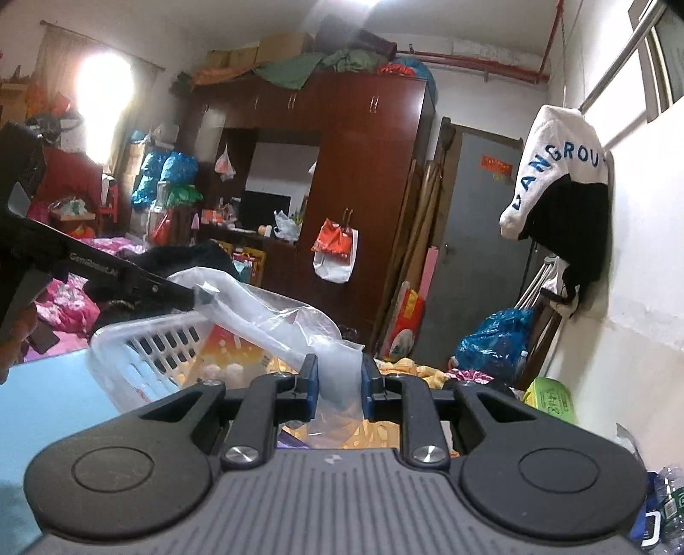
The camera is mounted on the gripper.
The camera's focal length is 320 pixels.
Need depth of the point at (556, 59) from the camera. Use feet. Roughly is fine. Answer: 5ft
the depth at the point at (131, 150)? Use feet. Roughly is fine. Answer: 9ft
What distance is there between the point at (131, 150) and the white basket @ (141, 354)? Use feet. Roughly is fine. Answer: 12ft
